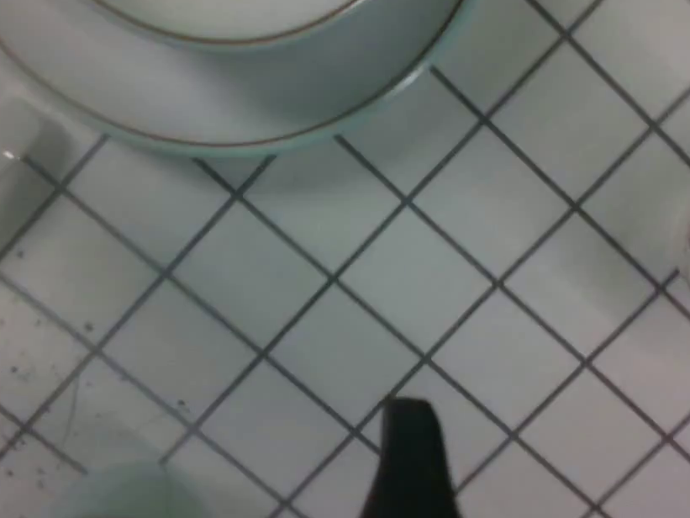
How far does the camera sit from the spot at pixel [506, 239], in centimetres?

28.4 centimetres

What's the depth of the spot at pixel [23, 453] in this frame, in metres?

0.281 metres

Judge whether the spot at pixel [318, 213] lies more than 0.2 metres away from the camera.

Yes

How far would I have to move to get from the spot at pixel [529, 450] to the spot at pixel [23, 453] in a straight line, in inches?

7.6 inches

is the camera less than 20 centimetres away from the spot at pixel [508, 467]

No

